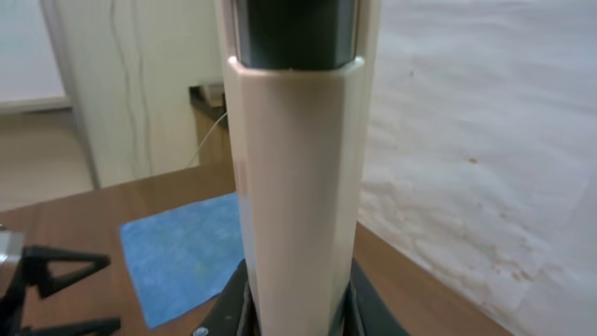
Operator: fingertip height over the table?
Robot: 37.6 cm
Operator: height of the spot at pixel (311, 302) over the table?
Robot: 39.0 cm
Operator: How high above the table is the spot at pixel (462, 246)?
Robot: 9.3 cm
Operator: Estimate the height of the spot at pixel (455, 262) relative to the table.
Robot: 5.3 cm
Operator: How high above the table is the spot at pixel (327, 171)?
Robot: 42.3 cm
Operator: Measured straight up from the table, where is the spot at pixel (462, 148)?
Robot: 26.3 cm
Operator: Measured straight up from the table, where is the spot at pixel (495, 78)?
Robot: 38.3 cm
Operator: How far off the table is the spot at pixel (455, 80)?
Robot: 36.8 cm
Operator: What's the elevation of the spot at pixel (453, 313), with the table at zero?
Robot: 0.0 cm
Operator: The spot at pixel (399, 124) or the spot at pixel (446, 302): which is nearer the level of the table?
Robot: the spot at pixel (446, 302)
